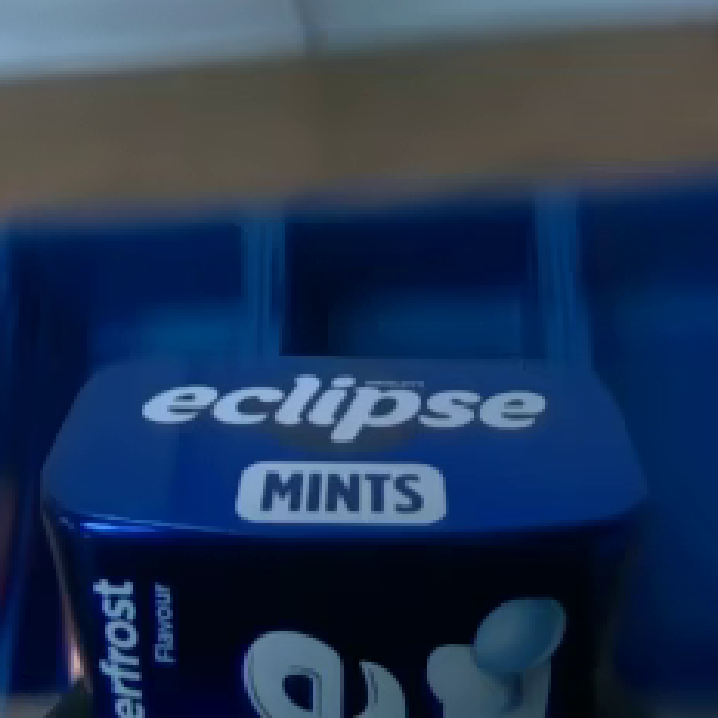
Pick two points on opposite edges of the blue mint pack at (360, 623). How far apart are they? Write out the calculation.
Real size ≈ 3.2 cm
Edges: (76, 619), (602, 627)
Size in pixels = √((602 - 76)² + (627 - 619)²) = 526 px
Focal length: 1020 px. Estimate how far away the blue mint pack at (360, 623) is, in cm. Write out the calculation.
Distance from the camera = focal length × real size / size in pixels = 1020 × 3.2 / 526 = 6.2 cm
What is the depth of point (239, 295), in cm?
38.7
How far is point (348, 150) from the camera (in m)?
0.450
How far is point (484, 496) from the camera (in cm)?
6.2
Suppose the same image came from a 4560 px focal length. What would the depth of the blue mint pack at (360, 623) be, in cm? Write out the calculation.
Distance from the camera = focal length × real size / size in pixels = 4560 × 3.2 / 526 = 27.7 cm
